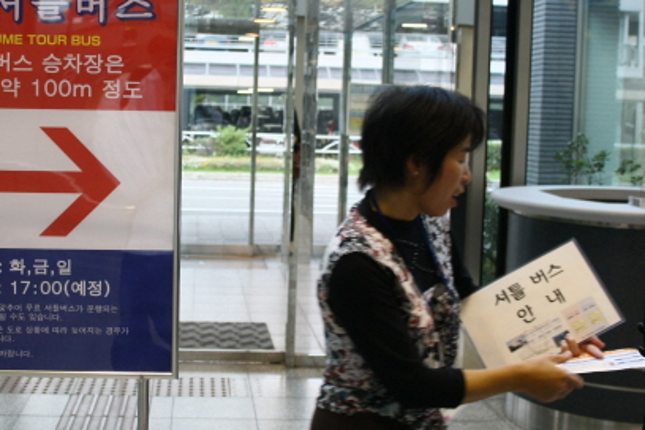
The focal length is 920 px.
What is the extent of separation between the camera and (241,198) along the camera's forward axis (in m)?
8.74

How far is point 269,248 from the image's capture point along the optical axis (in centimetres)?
905

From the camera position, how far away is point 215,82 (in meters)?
7.70

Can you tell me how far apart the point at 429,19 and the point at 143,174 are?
12.1 feet

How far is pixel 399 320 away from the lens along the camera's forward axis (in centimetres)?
166

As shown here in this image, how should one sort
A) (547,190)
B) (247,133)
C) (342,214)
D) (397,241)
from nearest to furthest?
(397,241) < (547,190) < (342,214) < (247,133)

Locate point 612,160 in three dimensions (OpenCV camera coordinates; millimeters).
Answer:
(1811, -346, 5852)

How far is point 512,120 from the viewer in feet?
18.1

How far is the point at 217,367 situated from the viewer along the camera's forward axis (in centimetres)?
545

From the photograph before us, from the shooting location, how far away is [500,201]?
15.2ft

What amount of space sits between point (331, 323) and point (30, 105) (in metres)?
0.93

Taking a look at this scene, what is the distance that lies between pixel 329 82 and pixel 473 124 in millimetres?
3904

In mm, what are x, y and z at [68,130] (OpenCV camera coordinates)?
(-606, -202, 2147)

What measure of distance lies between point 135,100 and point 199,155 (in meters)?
6.09

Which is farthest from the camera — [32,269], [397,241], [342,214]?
[342,214]

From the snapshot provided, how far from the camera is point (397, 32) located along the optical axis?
18.3ft

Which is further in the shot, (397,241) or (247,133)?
(247,133)

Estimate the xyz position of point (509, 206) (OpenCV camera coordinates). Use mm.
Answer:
(905, -45, 4512)

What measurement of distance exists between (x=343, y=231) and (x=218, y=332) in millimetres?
4442

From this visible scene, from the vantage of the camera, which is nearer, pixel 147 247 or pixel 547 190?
pixel 147 247

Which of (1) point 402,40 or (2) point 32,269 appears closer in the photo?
(2) point 32,269

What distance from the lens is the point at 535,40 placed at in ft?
18.6

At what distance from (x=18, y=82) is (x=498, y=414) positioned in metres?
3.41
